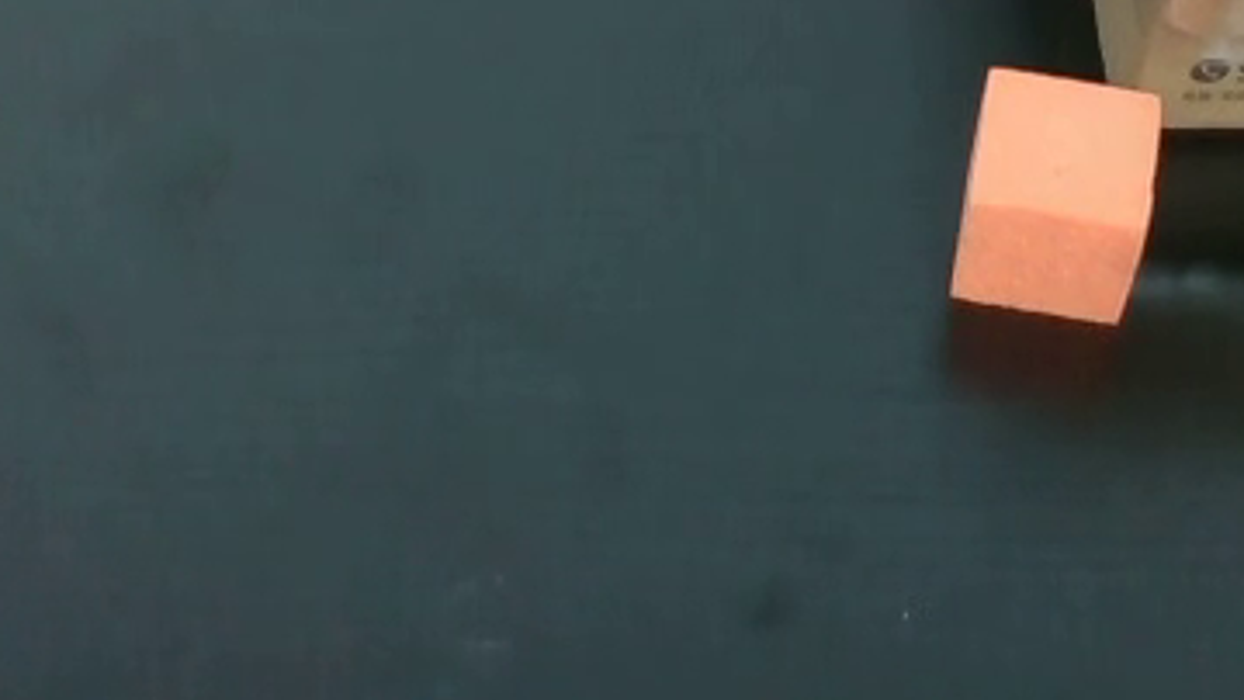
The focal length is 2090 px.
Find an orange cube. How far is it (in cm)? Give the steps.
Pixel: (1062, 188)
Edge pixels: (1040, 314), (1078, 85)
Size in pixels = √((1078 − 1040)² + (314 − 85)²) = 232 px
Real size ≈ 4.9 cm
Distance from the camera = focal length × real size / size in pixels = 2090 × 4.9 / 232 = 44.1 cm
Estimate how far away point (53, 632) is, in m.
0.394
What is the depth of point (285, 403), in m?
0.424
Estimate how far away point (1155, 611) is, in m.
0.408
